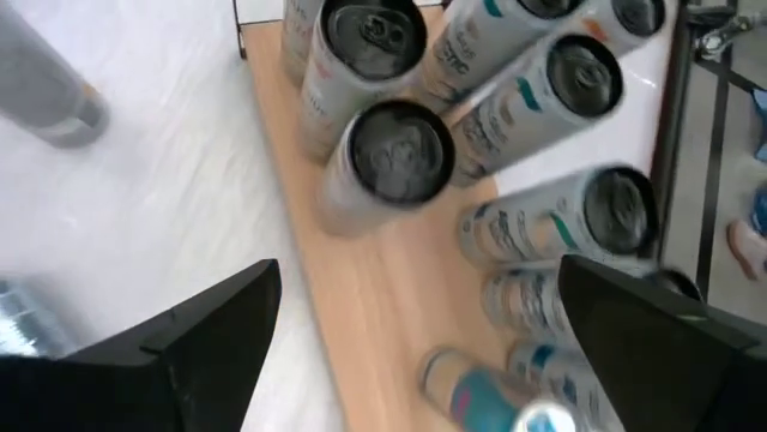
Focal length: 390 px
the silver-topped can at (555, 91) alignment move from the gripper axis = Right by 8.8 cm; up by 4.4 cm.
the silver-topped can at (555, 91) depth along approach from the jaw tips = 13.5 cm.
left or right from the jaws to the black-topped can at (587, 215) = Right.
the black-topped can at (587, 215) depth along approach from the jaw tips = 10.3 cm.
